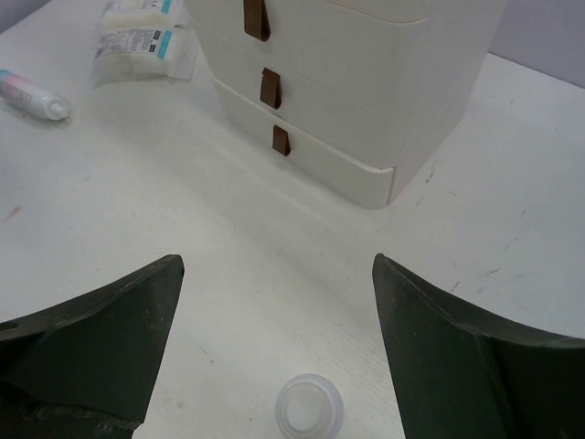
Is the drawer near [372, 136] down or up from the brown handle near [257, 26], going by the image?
down
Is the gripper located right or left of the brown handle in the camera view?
right
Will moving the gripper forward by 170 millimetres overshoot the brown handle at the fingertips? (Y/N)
N
